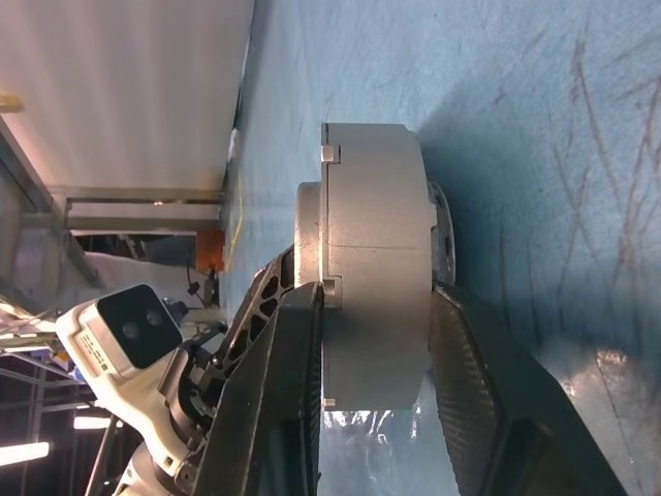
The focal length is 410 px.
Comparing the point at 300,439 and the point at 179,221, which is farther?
the point at 179,221

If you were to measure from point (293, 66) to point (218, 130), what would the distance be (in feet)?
1.83

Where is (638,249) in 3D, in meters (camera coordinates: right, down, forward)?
(0.063, 0.000, 0.081)

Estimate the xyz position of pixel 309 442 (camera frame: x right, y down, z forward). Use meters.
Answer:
(-0.003, 0.030, 0.064)

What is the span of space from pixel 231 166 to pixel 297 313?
0.85 meters

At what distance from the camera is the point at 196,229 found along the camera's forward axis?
3.548 ft

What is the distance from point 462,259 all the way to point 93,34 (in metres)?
0.71

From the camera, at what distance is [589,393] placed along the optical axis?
92mm

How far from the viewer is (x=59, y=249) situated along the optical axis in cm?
94.4

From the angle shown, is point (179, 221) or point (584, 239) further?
point (179, 221)

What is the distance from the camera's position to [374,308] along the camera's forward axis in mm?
95

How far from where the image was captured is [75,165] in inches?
34.77

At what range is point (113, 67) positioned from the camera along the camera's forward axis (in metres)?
0.68

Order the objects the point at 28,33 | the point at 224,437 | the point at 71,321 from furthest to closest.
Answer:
the point at 28,33 → the point at 71,321 → the point at 224,437

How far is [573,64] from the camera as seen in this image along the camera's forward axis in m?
0.09

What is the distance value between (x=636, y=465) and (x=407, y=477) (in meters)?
0.10

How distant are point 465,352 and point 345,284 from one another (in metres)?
0.03

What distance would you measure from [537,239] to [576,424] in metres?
0.06

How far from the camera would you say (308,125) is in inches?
12.10

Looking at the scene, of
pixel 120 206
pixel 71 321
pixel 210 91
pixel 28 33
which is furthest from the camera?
pixel 120 206

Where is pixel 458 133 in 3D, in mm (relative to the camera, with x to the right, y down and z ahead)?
(45, -39, 138)

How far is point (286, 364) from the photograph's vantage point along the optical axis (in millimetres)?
70

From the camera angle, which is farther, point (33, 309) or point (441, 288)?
point (33, 309)
